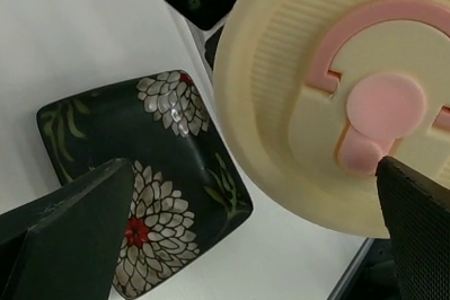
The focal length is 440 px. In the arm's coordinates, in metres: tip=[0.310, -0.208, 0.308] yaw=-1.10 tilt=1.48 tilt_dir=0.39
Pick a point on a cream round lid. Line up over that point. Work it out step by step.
Cream round lid: pixel (406, 32)
Spot straight below the gripper: (7, 293)
Offset right in the picture ≈ 0.010 m
Offset up in the picture ≈ 0.025 m
Picture right, in the arm's axes = (cos(yaw), sin(yaw)) = (cos(-1.10), sin(-1.10)) = (0.454, -0.891)
Picture up, in the arm's axes = (-sin(yaw), cos(yaw)) = (0.891, 0.454)
Move = offset right × picture right + offset up × picture up = 0.010 × (0.454, -0.891) + 0.025 × (0.891, 0.454) = (0.027, 0.002) m
Goal = tip + move = (0.310, -0.208) + (0.027, 0.002) = (0.337, -0.206) m
Length of the move = √(0.027² + 0.002²) = 0.027 m
Lined up before moving (within 0.02 m)? 0.027 ≥ 0.02, so no
